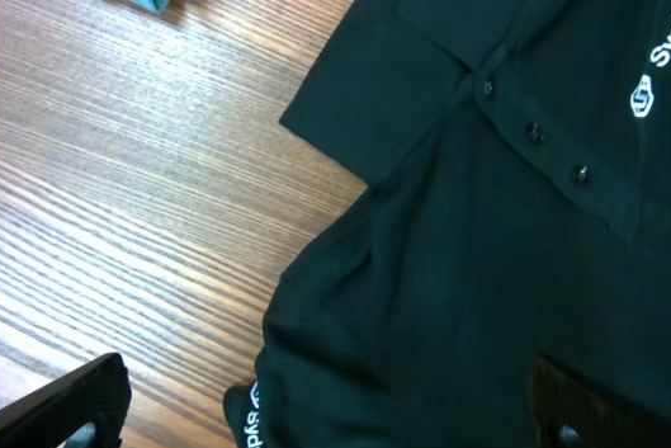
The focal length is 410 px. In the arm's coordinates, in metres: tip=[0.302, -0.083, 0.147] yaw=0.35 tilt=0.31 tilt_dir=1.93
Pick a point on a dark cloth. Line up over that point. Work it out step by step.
Dark cloth: pixel (530, 240)
Going straight down, the gripper lands at: (329, 251)
Error right in the image ≈ 0.120 m
Error up in the image ≈ 0.006 m
Image right, in the arm's axes = (cos(yaw), sin(yaw)) = (cos(0.35), sin(0.35)) = (0.939, 0.343)
Image up, in the arm's axes = (-sin(yaw), cos(yaw)) = (-0.343, 0.939)
Move = error right × image right + error up × image up = 0.120 × (0.939, 0.343) + 0.006 × (-0.343, 0.939) = (0.111, 0.047) m
New position = tip + move = (0.302, -0.083) + (0.111, 0.047) = (0.413, -0.036) m
Distance to move = √(0.111² + 0.047²) = 0.121 m
Lined up to begin with (within 0.02 m)? 0.121 ≥ 0.02, so no
